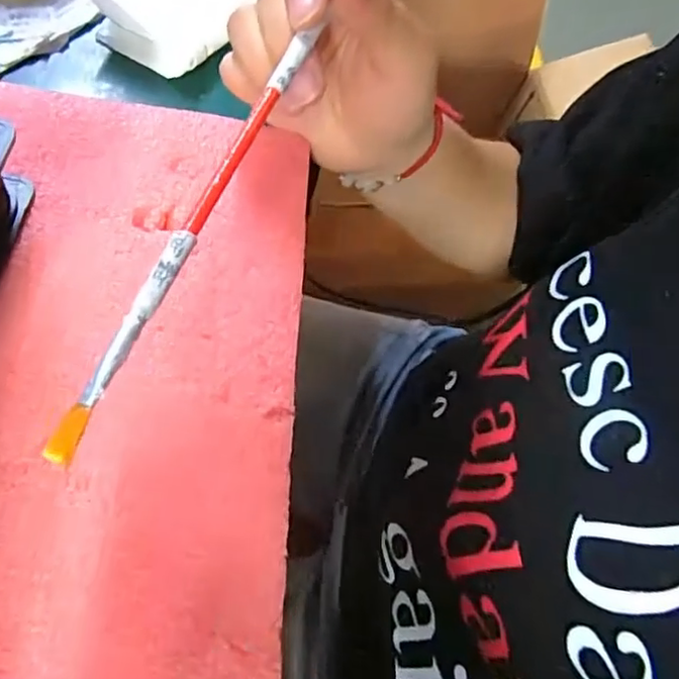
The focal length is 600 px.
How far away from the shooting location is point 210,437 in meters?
0.203

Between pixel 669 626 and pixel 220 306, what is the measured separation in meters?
0.162

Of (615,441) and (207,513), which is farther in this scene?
(615,441)

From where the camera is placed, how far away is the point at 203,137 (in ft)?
0.802

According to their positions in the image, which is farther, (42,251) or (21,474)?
(42,251)

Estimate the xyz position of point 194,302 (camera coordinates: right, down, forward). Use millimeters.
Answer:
(-54, -13, 216)

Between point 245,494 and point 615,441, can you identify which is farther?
point 615,441

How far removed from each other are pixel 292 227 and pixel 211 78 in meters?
0.095

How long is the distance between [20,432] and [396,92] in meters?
0.182

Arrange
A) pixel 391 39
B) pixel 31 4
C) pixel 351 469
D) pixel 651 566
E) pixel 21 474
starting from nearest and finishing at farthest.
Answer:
pixel 21 474 < pixel 391 39 < pixel 651 566 < pixel 31 4 < pixel 351 469

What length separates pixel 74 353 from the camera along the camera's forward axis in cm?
20.0

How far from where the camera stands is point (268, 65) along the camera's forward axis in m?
0.202

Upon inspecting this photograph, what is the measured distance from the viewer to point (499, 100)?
3.448 ft

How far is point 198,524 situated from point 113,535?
0.084ft

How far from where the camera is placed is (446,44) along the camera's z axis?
3.184 ft

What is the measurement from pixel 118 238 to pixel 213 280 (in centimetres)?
4.1

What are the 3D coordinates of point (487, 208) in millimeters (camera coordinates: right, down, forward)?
(85, -80, 374)

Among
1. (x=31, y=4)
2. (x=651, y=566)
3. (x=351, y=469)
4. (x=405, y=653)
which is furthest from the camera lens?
(x=351, y=469)

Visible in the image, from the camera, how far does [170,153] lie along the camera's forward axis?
24.0 centimetres

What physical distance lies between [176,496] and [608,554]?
14.7 centimetres

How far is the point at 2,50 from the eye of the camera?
0.806 feet

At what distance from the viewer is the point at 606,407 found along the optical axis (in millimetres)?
270

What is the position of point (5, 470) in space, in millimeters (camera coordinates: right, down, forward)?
(-105, 41, 183)
